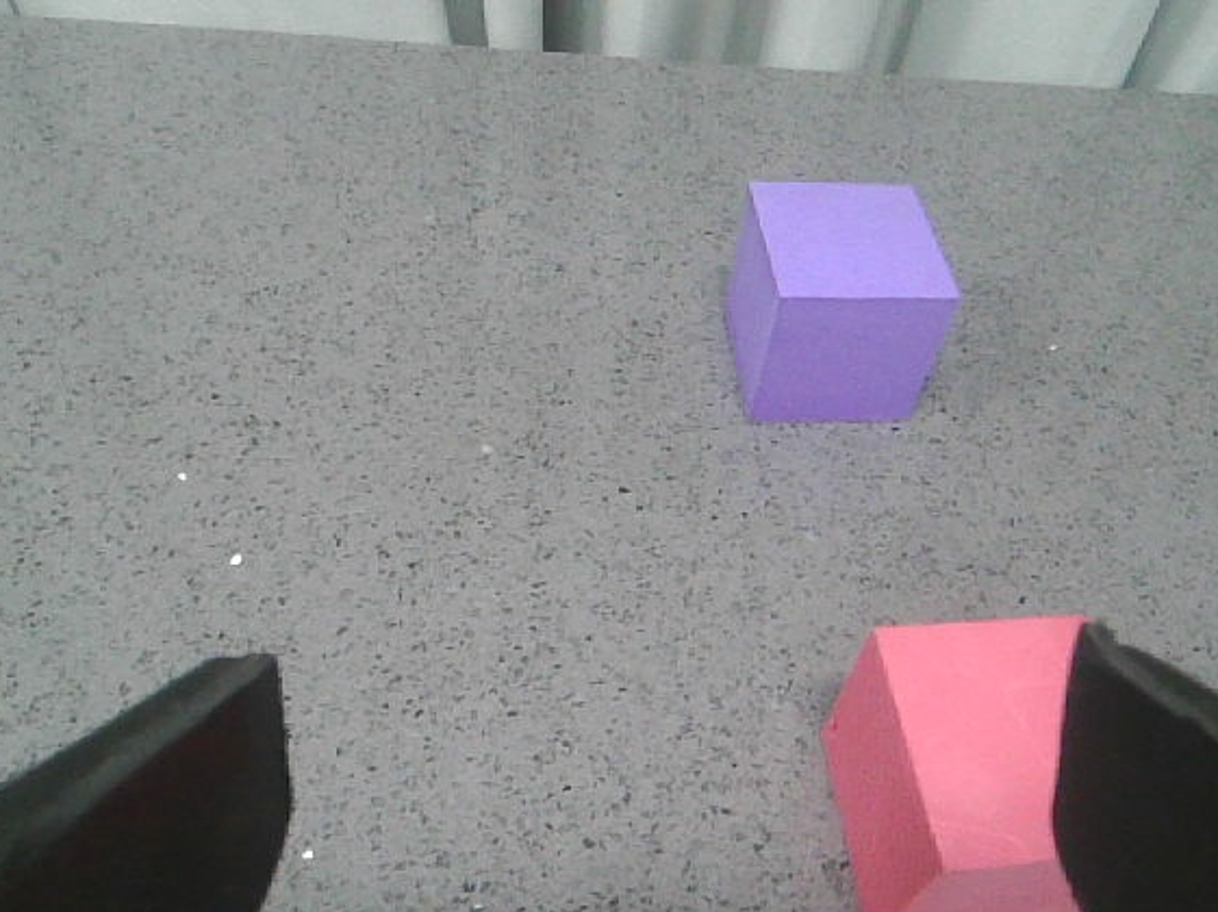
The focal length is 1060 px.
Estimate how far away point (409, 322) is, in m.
0.396
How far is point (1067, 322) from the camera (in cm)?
43.8
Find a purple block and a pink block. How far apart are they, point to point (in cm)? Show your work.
Purple block: pixel (841, 298), depth ≈ 34.0 cm
Pink block: pixel (960, 771), depth ≈ 23.8 cm
Offset in the image plane ≈ 12.3 cm
Depth offset = 34.0 − 23.8 = 10.2 cm
Total distance = √(offset in the image plane² + depth offset²) = √(12.3² + 10.2²) = 16.0 cm
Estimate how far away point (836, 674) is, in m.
0.319
